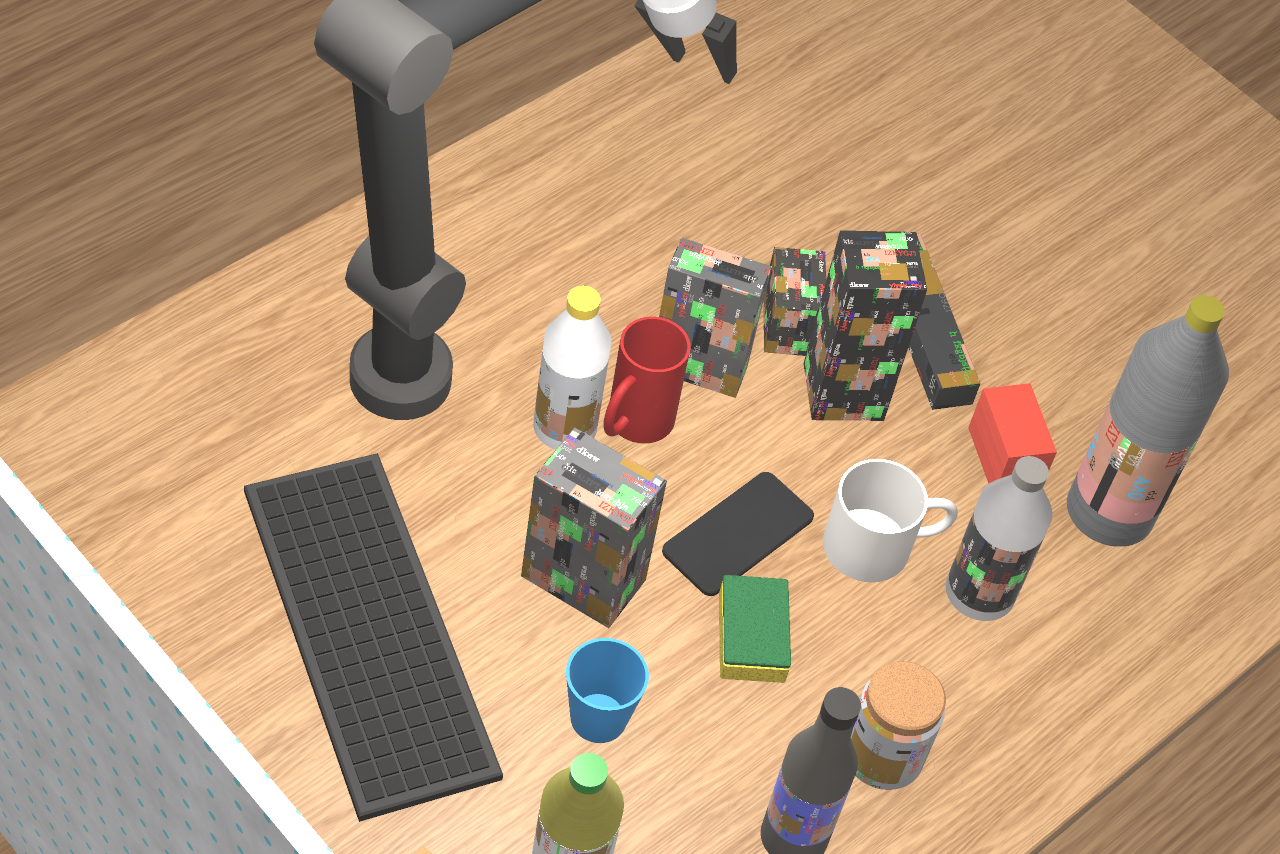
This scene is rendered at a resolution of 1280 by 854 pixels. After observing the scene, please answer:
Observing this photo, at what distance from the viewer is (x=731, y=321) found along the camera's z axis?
2254 mm

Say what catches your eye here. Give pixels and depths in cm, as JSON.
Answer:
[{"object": "block", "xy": [1009, 430], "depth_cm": 227.4}, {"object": "phone", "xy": [738, 533], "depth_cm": 223.6}]

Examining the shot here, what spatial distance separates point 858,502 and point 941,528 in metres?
0.084

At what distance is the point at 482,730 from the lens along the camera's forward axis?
207.4cm

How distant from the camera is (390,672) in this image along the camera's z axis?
2094 mm

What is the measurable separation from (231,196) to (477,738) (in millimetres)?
1365

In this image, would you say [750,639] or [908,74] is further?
[908,74]

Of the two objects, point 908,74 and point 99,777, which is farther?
point 908,74

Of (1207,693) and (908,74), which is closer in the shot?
(1207,693)

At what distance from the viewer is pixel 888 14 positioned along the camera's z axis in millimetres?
2694

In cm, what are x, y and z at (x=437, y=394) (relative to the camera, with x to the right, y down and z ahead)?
(-19.4, -3.1, 226.8)

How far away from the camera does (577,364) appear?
217.1 cm

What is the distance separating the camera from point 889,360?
7.432ft

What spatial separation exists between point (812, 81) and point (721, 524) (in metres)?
0.616

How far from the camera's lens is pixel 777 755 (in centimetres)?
210.8

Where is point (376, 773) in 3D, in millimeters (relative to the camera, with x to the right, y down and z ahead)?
(-226, 298, 2034)

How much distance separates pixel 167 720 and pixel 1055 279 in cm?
109.5

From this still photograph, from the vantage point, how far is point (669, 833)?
2051 millimetres
